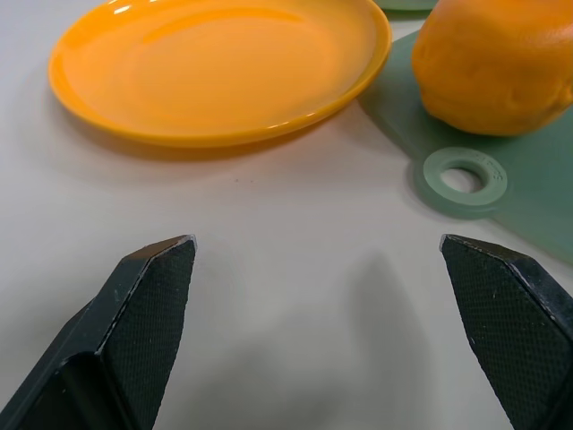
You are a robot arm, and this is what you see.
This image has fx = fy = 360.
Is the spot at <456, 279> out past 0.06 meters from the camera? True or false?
True
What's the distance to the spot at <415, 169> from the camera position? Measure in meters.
Approximately 0.164 meters.
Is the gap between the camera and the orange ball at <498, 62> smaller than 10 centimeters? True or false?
False
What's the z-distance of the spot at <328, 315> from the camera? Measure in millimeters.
Maybe 125 millimeters.
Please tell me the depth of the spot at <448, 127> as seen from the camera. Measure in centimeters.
Around 18.0 centimeters.
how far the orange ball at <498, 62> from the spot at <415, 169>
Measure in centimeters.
It comes to 5.3 centimeters.
